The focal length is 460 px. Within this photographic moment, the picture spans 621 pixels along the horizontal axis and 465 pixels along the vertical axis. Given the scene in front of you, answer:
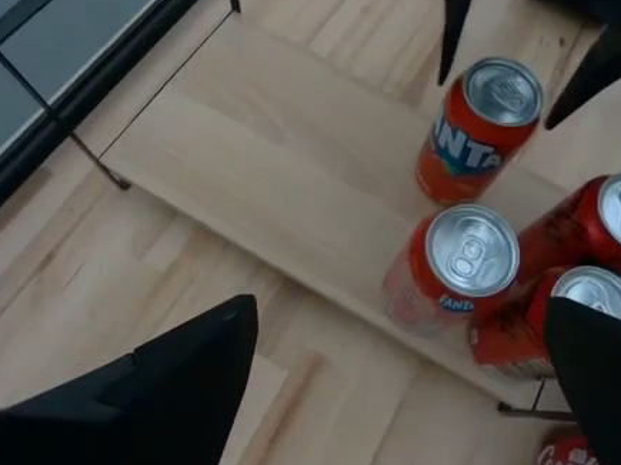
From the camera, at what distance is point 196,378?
7.7 centimetres

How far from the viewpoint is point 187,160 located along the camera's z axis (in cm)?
40.5

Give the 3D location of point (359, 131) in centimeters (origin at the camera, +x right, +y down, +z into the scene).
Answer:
(4.5, -9.1, 41.9)

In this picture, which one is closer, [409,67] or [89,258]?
[89,258]

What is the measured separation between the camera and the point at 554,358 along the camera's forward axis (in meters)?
0.097

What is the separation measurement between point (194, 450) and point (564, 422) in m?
0.393

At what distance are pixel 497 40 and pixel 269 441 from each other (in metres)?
0.482

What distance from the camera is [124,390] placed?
65mm

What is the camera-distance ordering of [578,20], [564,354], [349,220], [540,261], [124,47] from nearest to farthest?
[564,354], [540,261], [349,220], [124,47], [578,20]

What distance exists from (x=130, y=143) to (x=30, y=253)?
0.128 m

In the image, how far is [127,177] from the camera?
1.307ft

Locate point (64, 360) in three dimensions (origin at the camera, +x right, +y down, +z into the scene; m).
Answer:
(-0.195, 0.102, 0.390)

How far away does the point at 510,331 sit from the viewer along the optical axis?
281 mm

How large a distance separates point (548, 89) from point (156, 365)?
540 mm

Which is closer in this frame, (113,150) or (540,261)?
(540,261)

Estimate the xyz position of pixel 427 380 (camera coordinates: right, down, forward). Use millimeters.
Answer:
(101, 127, 385)

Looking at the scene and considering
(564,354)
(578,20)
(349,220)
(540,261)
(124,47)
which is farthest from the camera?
(578,20)

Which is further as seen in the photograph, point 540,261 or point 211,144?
point 211,144

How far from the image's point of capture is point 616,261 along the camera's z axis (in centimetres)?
26.1

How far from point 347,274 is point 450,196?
0.106m

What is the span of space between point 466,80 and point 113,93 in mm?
347

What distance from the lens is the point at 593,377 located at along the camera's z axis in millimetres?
82

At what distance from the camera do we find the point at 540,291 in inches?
9.97
